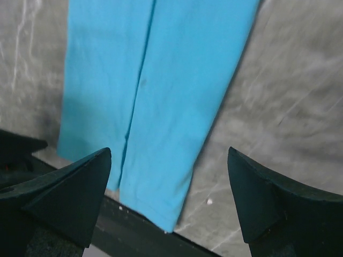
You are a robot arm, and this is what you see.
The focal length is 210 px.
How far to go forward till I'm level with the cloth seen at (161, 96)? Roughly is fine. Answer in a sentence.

In the gripper's forward direction, the gap from the tips to the cloth seen at (161, 96) measures 0.10 m.

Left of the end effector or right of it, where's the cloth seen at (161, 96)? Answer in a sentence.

Compared with the jaws, the cloth seen at (161, 96) is off to the left.

